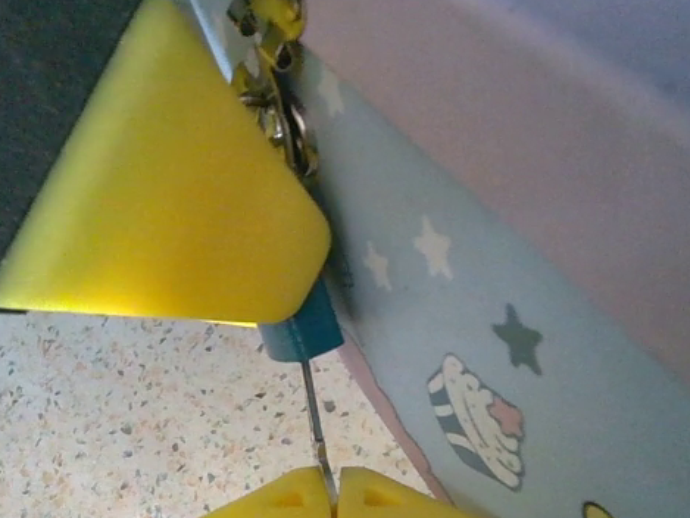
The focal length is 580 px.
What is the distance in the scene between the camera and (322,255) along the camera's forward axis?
0.081 m

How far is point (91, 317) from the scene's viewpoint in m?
0.210

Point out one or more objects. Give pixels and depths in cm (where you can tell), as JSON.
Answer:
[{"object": "blue padlock", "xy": [299, 330], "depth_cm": 8.4}, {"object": "tin box", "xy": [546, 267]}, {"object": "key", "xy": [314, 421]}]

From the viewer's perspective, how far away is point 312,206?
0.077 metres

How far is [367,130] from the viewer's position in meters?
0.066

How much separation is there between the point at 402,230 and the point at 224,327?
5.23 inches

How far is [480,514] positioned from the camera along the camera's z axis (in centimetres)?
8.0

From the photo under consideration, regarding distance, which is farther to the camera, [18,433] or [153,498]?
[18,433]

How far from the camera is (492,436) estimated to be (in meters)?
0.069

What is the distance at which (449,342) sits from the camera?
2.70 inches

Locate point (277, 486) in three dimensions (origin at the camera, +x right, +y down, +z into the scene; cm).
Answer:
(-1.0, 3.3, 8.1)

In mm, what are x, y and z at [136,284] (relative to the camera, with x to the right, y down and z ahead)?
(-23, 3, 61)

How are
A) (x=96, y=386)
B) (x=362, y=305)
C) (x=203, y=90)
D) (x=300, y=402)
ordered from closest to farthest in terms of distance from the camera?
1. (x=203, y=90)
2. (x=362, y=305)
3. (x=300, y=402)
4. (x=96, y=386)

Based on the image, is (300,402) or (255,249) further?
(300,402)

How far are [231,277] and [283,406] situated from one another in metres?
0.108

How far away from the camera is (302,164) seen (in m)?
0.082

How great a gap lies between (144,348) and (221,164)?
14.8cm
